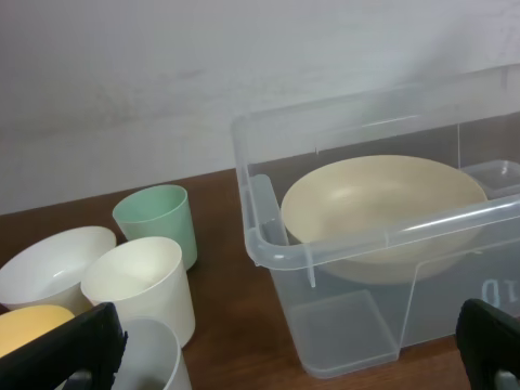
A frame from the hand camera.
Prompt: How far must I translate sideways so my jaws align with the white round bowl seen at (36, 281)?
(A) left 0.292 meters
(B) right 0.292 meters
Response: A

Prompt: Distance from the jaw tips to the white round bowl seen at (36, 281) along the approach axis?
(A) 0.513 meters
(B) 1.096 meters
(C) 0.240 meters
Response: C

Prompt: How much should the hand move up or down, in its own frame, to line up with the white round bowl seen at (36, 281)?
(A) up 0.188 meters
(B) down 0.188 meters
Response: B

